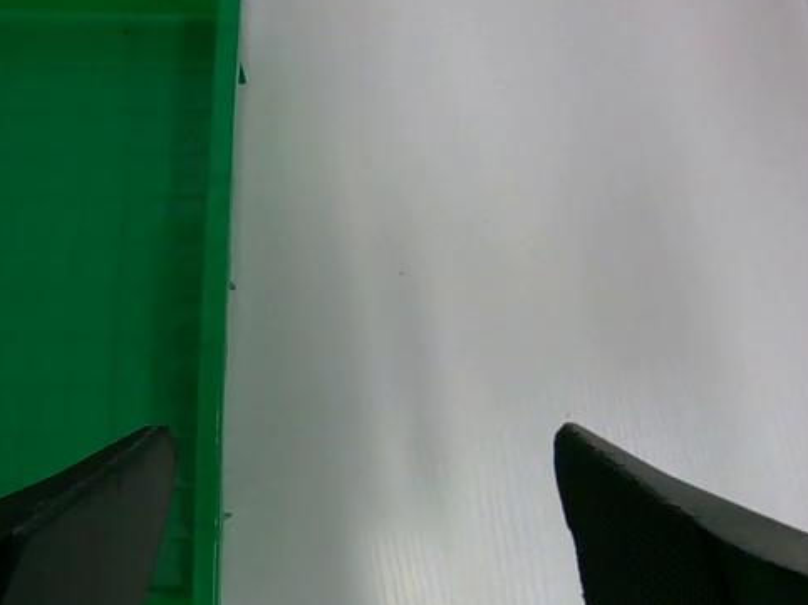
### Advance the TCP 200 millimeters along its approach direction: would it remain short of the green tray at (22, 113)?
yes

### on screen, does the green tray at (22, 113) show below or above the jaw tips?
above

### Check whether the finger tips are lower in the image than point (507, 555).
no

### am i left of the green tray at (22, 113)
no

